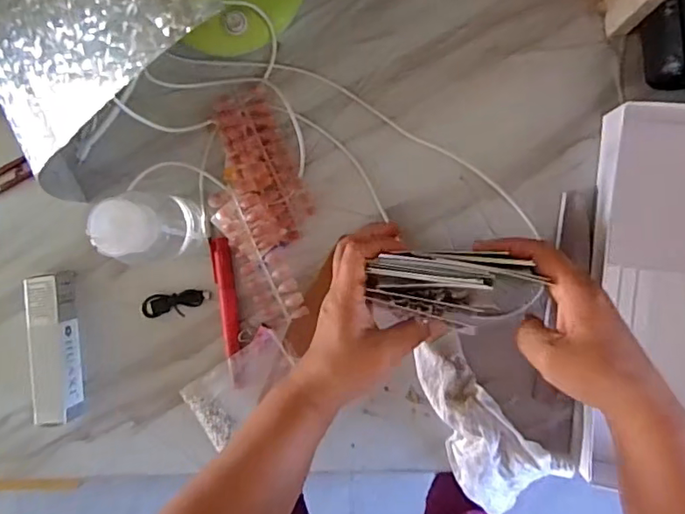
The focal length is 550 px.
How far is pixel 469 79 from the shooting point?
0.482m

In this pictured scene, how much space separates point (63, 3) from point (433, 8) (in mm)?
309

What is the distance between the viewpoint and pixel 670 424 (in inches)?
13.97

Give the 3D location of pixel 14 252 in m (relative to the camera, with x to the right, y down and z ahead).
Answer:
(-0.346, -0.006, 0.558)

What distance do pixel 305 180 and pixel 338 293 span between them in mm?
137

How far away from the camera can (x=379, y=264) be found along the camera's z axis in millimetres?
405

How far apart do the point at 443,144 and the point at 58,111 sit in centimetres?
31.5

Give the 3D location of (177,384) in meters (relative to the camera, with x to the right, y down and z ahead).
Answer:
(-0.159, 0.120, 0.526)

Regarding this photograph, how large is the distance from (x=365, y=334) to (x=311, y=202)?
0.493 feet

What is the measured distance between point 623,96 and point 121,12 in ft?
1.342

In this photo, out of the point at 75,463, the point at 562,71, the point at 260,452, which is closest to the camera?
the point at 260,452

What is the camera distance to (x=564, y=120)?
476 millimetres

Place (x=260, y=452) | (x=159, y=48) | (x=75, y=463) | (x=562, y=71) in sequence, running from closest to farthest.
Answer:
(x=159, y=48), (x=260, y=452), (x=562, y=71), (x=75, y=463)

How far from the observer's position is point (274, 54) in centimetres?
49.3

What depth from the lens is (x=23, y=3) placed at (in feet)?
1.219

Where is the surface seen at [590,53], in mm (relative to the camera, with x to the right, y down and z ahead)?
(214, -177, 473)

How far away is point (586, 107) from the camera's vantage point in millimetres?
477

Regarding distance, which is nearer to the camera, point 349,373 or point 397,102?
point 349,373

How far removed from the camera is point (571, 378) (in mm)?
367

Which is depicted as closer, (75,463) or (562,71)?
(562,71)

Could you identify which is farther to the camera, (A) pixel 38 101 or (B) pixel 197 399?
(B) pixel 197 399

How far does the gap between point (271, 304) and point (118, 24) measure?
26.8cm

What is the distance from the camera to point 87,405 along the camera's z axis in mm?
536
